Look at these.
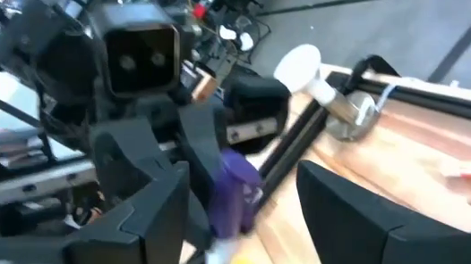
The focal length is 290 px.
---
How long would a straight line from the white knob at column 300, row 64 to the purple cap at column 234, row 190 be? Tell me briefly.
Roughly 39.6 centimeters in a straight line.
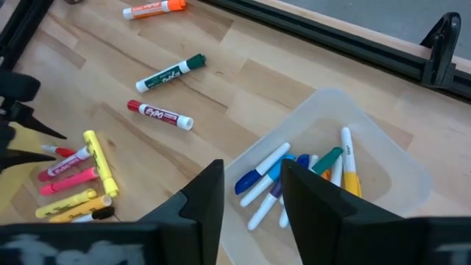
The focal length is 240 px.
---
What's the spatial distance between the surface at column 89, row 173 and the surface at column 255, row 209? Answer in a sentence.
I get 26.9 centimeters.
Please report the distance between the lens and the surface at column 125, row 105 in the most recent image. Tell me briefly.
40.1 centimeters, roughly.
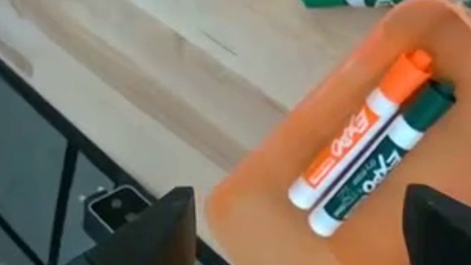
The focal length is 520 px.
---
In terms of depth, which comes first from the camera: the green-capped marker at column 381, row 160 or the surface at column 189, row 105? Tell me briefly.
The green-capped marker at column 381, row 160, I think.
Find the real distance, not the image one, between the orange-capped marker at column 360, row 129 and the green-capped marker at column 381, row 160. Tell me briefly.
2.0 centimeters
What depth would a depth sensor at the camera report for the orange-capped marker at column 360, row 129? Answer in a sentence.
It's about 27.6 centimeters away.
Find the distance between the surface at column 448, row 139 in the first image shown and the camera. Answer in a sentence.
The surface at column 448, row 139 in the first image shown sits about 39.5 centimeters away.
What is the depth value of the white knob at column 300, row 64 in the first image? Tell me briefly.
Looks like 47.4 centimeters.
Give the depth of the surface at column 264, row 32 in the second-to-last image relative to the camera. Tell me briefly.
Roughly 33.9 centimeters from the viewpoint.
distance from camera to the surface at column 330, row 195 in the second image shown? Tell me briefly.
Maybe 7.1 centimeters.
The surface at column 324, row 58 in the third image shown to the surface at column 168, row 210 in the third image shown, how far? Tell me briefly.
About 22.6 centimeters, straight-line.
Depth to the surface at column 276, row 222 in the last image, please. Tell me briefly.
31.6 centimeters, roughly.
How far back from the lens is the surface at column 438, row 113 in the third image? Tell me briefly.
25.3 centimeters or so.
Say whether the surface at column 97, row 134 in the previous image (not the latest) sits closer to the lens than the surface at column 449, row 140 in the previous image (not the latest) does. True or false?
false
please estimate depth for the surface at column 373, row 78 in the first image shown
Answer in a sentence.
It's about 54.8 centimeters away.
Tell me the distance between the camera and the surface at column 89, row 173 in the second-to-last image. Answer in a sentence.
It's 37.7 centimeters away.
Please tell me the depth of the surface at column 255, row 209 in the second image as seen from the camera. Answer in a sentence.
Its depth is about 29.5 centimeters.
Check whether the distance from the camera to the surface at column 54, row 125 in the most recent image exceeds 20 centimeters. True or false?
true
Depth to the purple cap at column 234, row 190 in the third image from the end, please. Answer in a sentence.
That's 11.6 centimeters.
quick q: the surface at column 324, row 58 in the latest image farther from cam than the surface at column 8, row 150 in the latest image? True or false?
false
